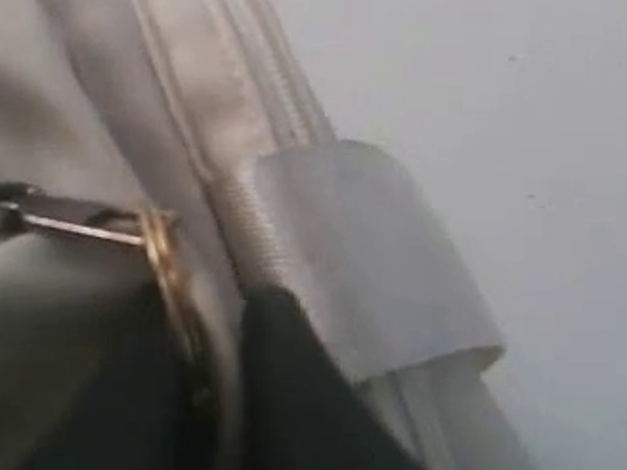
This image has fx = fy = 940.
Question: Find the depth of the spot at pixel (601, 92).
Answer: About 334 millimetres.

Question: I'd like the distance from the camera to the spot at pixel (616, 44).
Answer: About 342 millimetres.

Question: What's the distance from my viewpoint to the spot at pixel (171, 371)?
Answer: About 96 millimetres.

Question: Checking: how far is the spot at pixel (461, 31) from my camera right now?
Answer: About 334 millimetres.

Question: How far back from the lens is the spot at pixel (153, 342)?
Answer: About 101 millimetres.

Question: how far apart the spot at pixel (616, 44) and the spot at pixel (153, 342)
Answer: About 282 millimetres.

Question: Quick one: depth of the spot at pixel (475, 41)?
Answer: About 334 millimetres.

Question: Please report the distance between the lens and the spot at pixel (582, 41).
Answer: About 340 millimetres.

